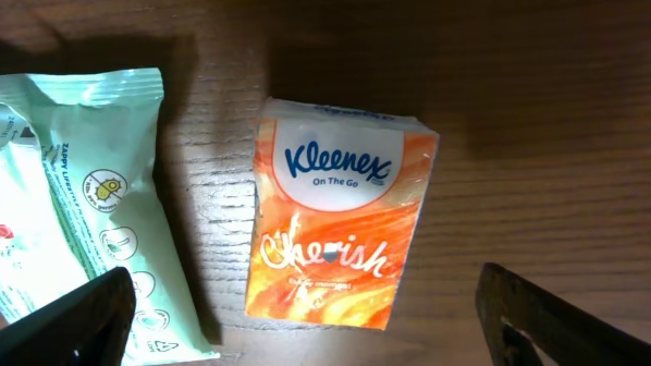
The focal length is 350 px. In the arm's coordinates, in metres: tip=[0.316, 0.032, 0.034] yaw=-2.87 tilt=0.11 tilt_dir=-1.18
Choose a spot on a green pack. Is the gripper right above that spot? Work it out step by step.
Green pack: at (59, 215)
Where the gripper would land: (299, 263)
Error right in the image ≈ -0.076 m
Error up in the image ≈ 0.014 m
Image right, in the arm's axes = (cos(yaw), sin(yaw)) = (cos(-2.87), sin(-2.87)) = (-0.963, -0.268)
Image up, in the arm's axes = (-sin(yaw), cos(yaw)) = (0.268, -0.963)
Move = error right × image right + error up × image up = -0.076 × (-0.963, -0.268) + 0.014 × (0.268, -0.963) = (0.077, 0.007) m
Target = tip + move = (0.316, 0.032) + (0.077, 0.007) = (0.393, 0.039) m
Distance to move = √(0.077² + 0.007²) = 0.077 m
Lined up (within 0.02 m)? 0.077 ≥ 0.02, so no
